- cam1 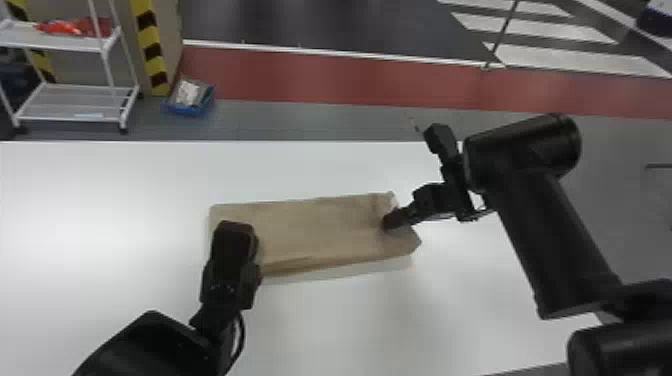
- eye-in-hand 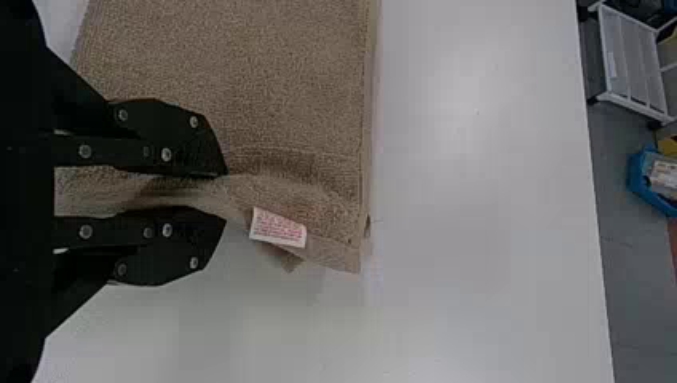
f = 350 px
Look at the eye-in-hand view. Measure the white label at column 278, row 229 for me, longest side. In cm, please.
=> 2.9
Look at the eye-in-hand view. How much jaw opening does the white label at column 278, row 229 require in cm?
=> 1.4
